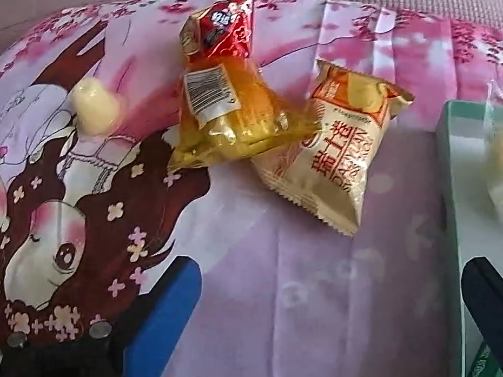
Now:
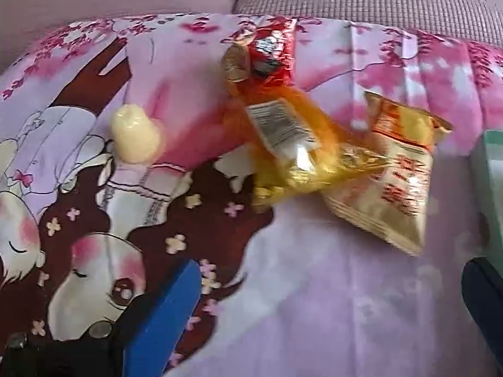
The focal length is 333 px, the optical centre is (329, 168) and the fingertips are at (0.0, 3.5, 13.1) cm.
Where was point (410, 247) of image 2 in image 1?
[344, 226]
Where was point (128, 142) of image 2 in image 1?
[87, 114]
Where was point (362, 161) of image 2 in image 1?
[289, 125]
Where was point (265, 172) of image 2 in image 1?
[188, 135]
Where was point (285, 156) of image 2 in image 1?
[205, 118]
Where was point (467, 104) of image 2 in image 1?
[441, 78]
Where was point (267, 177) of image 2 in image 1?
[189, 141]
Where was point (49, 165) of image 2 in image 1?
[22, 138]
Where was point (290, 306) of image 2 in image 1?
[211, 280]
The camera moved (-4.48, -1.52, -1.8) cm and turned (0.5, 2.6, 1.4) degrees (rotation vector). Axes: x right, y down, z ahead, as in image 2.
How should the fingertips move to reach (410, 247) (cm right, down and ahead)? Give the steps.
Match in image 1: (344, 226)
Lens distortion: small
With the camera's turn undone = (344, 226) rotated by (-0.5, -2.6, -1.4) degrees = (330, 229)
Parallax in x = 330 - 410 = -80 px
Pixels from centre = 330 - 329 = 1 px
Depth = (focal length × move right - pixels from centre × move ahead) / parallax = (333 × (-4.48) - 1 × (-1.8)) / (-80) = (-1491.84 - (-1.8)) / (-80) = -1490.04 / (-80) = 18.6 cm
Right of the camera ≈ 4.7 cm
Down from the camera ≈ 4.6 cm
From the fingertips = (right, down, depth) - fingertips = (4.7, 4.6, 18.6) - (0.0, 3.5, 13.1) = (4.7, 1.1, 5.5) cm
Would the fingertips close on that exact spot? no
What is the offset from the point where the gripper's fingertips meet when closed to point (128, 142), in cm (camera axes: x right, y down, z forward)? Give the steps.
Match in image 1: (87, 114)
Lens distortion: too large to triangulate
Depth ≈ 20.2 cm
Right of the camera ≈ -14.0 cm
Down from the camera ≈ -1.8 cm
From the fingertips = (right, down, depth) - fingertips = (-14.0, -1.8, 20.2) - (0.0, 3.5, 13.1) = (-14.0, -5.3, 7.1) cm
Would the fingertips close on that exact spot? no
